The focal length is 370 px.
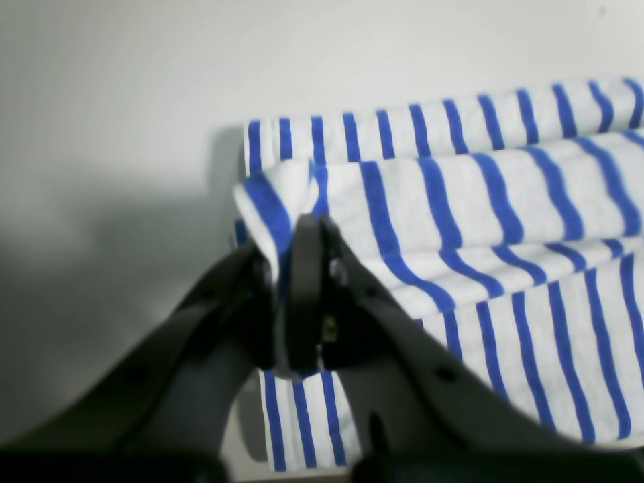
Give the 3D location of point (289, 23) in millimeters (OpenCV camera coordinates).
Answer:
(-19, -122, 204)

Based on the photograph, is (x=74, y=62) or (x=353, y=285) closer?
(x=353, y=285)

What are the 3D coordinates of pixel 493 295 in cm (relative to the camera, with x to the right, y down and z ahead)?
(8.8, 2.8, 19.6)

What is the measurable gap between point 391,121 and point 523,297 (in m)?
0.120

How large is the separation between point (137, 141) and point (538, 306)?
0.244 m

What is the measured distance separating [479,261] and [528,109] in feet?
0.279

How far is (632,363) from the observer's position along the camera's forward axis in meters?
0.208

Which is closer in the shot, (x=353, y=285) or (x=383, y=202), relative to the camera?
(x=353, y=285)

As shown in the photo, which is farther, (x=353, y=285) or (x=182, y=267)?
(x=182, y=267)

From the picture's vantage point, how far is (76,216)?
0.663 feet

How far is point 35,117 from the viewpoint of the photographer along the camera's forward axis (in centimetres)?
19.8

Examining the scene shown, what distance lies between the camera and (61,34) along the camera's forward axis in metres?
0.191

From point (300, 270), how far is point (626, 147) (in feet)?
0.633

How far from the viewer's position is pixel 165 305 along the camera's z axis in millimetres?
206

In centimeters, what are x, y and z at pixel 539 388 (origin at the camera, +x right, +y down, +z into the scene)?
(12.0, 8.2, 21.1)

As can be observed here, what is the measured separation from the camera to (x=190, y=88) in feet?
0.666

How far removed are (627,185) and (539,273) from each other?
0.059 metres

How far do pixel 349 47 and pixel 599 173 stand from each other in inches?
5.65

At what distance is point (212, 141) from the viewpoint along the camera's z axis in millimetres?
206

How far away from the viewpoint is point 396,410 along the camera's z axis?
69 mm

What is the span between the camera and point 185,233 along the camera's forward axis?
0.681 feet
